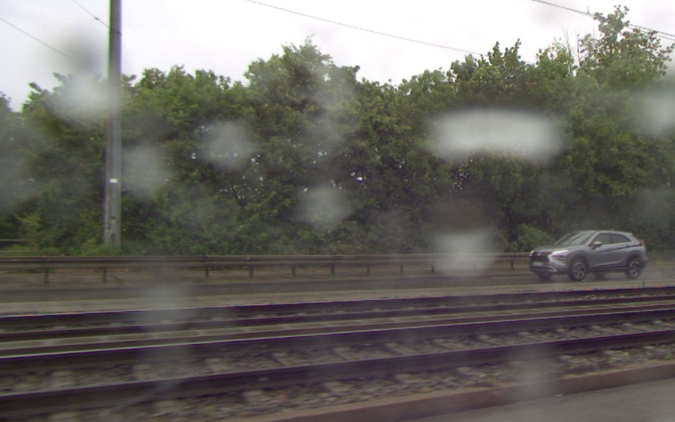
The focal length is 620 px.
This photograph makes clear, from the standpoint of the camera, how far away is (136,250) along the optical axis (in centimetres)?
2204

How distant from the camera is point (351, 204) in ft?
81.7

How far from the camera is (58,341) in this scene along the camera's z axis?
7.60 meters

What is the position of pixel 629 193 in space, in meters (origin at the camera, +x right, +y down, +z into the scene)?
(15.01, -0.88, 30.51)

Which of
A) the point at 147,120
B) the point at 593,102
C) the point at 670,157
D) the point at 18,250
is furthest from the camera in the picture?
the point at 593,102

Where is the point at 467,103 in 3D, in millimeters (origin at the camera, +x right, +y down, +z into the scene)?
(7092, -5573, 33320)

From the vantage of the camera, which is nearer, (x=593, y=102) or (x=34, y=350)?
(x=34, y=350)

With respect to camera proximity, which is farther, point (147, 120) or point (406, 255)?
point (147, 120)

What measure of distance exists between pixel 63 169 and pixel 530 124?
2054 centimetres

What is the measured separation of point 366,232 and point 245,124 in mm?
6210

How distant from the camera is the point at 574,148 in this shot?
29.9m

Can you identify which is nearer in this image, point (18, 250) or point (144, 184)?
point (18, 250)

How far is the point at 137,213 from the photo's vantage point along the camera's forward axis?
24.7 meters

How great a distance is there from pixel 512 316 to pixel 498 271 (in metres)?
14.4

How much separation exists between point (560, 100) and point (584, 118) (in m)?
3.56

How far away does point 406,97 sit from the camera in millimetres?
28179

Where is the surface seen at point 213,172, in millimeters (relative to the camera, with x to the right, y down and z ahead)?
(-4340, -1300, 23235)

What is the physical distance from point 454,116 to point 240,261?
45.8ft

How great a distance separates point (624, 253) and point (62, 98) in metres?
21.7

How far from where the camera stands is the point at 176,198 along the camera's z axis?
75.3 feet

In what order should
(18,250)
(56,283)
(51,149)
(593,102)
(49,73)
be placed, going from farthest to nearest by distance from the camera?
1. (593,102)
2. (49,73)
3. (51,149)
4. (18,250)
5. (56,283)

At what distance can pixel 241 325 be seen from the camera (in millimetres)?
8316

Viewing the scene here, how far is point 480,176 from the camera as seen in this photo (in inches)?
1147
